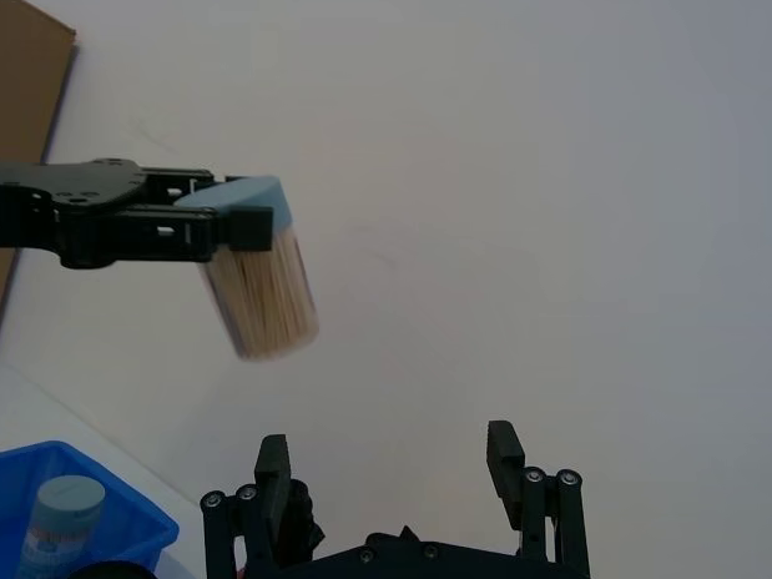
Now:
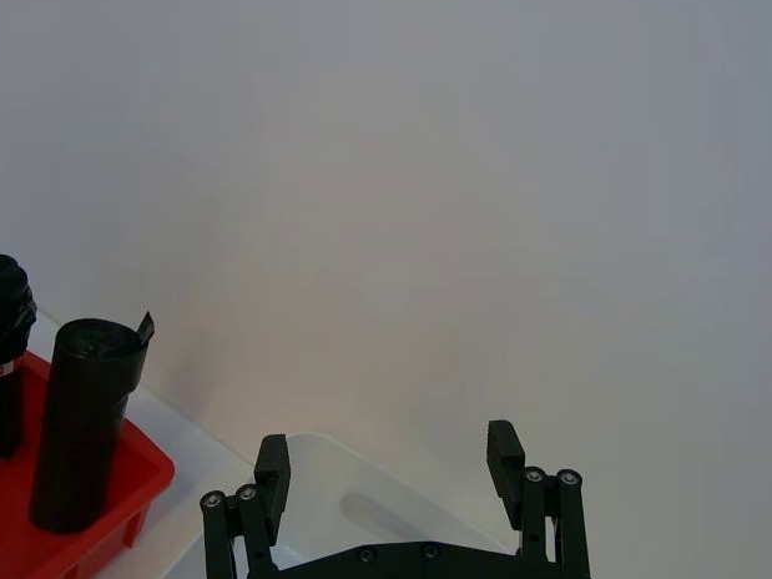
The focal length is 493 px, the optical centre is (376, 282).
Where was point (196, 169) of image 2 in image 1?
[413, 399]
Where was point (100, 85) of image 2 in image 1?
[329, 337]
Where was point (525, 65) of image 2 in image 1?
[700, 313]
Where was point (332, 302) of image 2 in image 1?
hidden
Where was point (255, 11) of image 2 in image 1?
[470, 283]
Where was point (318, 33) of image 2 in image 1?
[524, 296]
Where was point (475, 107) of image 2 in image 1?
[664, 343]
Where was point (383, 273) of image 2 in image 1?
[599, 481]
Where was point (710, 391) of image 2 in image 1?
out of view
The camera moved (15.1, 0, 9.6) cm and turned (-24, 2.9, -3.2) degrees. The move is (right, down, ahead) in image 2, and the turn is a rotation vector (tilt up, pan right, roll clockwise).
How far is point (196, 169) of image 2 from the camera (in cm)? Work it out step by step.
Match in image 1: (413, 399)
Lens distortion: small
Without the rotation = (413, 399) rotated by (24, -2.9, 3.2) degrees = (387, 191)
Disparity in x = 387 - 196 = 191 px
Pixels from centre = 387 - 376 = 11 px
Depth = (focal length * move right - pixels from centre * move ahead) / disparity = (493 * 15.1 - 11 * 9.6) / 191 = (7444.3 - 105.6) / 191 = 7338.7 / 191 = 38.4 cm
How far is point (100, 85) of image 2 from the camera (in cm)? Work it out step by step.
Match in image 1: (329, 337)
Lens distortion: small
Without the rotation = (329, 337) rotated by (24, -2.9, 3.2) degrees = (304, 121)
Disparity in x = 304 - 100 = 204 px
Pixels from centre = 304 - 376 = -72 px
Depth = (focal length * move right - pixels from centre * move ahead) / disparity = (493 * 15.1 - (-72) * 9.6) / 204 = (7444.3 - (-691.2)) / 204 = 8135.5 / 204 = 39.9 cm
